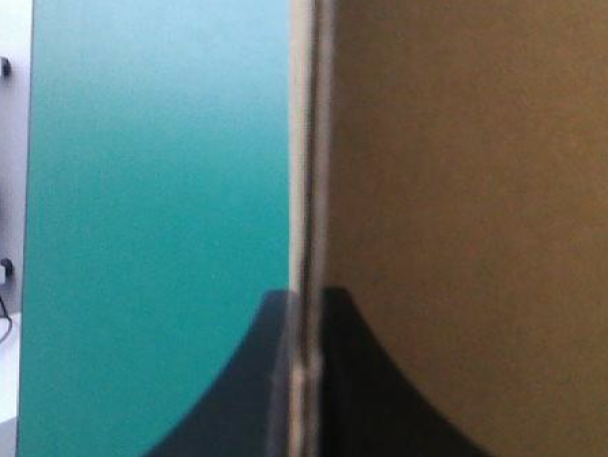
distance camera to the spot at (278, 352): 4 inches
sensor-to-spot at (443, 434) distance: 3 inches
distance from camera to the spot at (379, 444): 3 inches
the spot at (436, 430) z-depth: 3 inches
